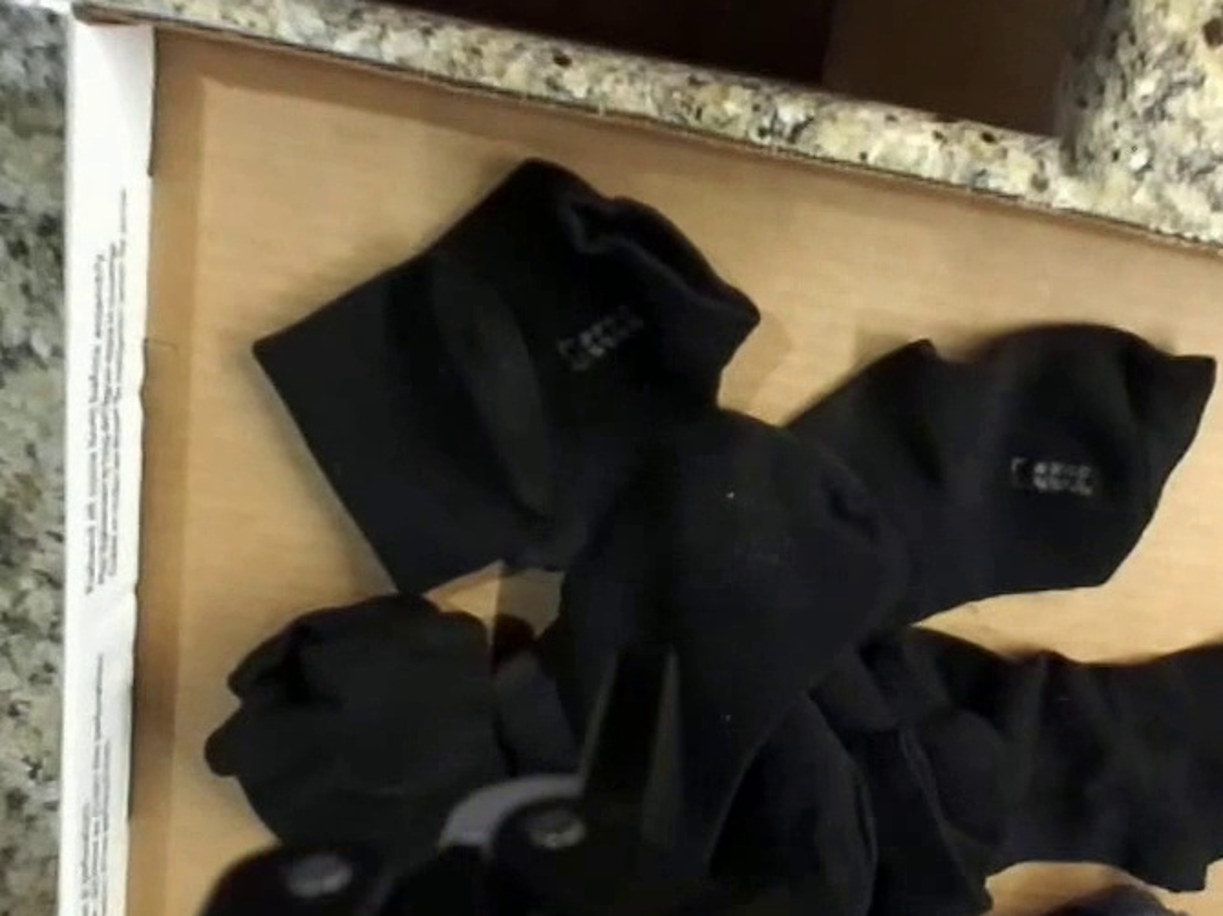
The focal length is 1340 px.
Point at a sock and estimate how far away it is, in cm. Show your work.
Location: (485, 383)
Opposite edges: (341, 500), (701, 256)
Apparent size = √((701 - 341)² + (500 - 256)²) = 435 px
Real size ≈ 11.9 cm
Depth = focal length · real size / apparent size = 1340 · 11.9 / 435 = 36.7 cm
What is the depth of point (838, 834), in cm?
39.2
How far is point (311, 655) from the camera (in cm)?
36.8
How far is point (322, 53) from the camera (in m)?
0.330
